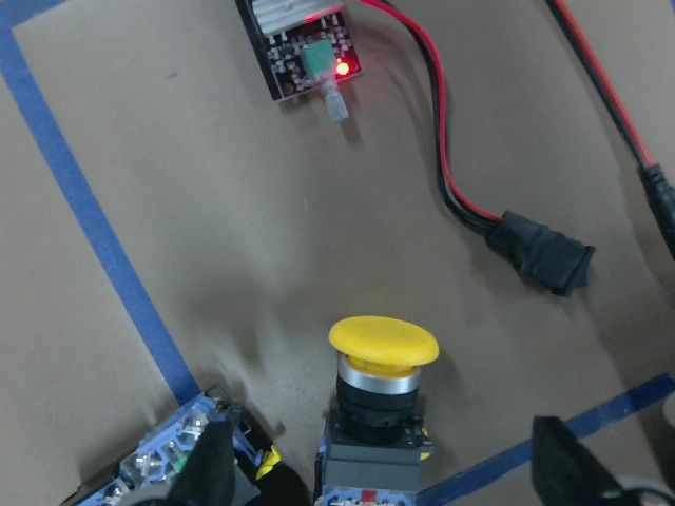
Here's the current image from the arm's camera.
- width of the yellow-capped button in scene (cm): 3.7
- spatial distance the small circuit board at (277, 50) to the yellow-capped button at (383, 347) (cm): 11.2
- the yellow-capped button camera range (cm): 16.3
